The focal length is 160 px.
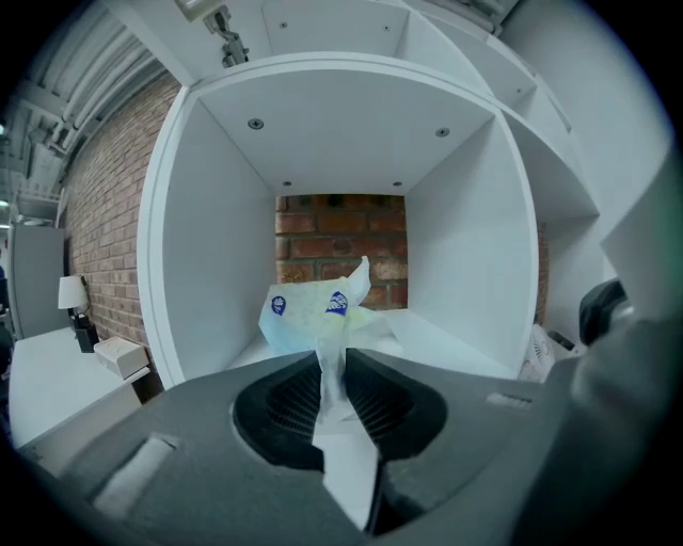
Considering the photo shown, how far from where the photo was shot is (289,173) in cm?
20.8

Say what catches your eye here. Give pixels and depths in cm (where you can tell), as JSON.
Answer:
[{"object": "red brick wall", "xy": [342, 230], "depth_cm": 37.3}, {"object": "small white lamp", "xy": [70, 291]}]

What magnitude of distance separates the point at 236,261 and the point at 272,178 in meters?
0.14

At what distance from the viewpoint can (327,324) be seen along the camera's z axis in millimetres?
113

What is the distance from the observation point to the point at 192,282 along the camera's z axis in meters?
0.09

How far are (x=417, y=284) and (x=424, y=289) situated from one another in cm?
2.1

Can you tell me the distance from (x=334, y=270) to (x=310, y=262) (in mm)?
60

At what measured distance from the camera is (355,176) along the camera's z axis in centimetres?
22.7

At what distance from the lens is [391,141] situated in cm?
14.5

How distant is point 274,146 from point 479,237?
240mm

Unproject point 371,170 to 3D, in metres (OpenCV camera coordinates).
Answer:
(0.048, -0.146, 0.209)

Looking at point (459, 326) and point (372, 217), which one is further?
point (372, 217)

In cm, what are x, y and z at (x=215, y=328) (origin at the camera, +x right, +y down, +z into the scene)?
(-10.4, 4.9, 11.2)

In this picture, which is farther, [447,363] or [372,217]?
[372,217]

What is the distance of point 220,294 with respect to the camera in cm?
12.5

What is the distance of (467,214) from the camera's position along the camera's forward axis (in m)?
0.14

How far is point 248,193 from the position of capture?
172 mm
